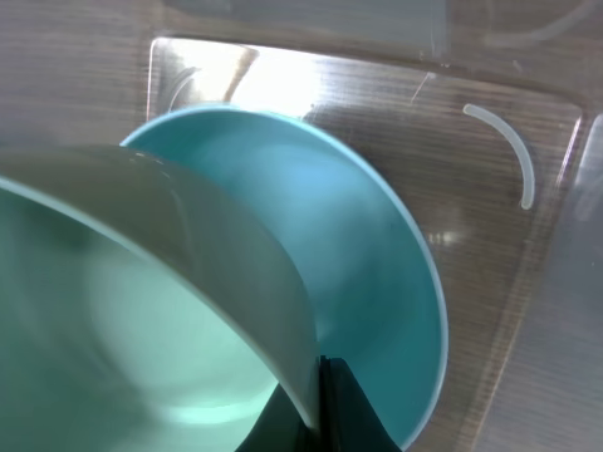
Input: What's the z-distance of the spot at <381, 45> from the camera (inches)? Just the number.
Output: 5.3
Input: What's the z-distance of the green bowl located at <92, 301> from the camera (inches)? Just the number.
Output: 5.3
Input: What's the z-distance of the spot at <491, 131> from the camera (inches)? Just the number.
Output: 5.0
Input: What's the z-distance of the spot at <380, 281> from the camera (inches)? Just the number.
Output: 6.0
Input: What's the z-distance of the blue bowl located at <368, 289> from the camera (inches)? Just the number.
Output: 6.1
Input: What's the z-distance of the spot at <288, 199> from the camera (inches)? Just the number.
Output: 6.3
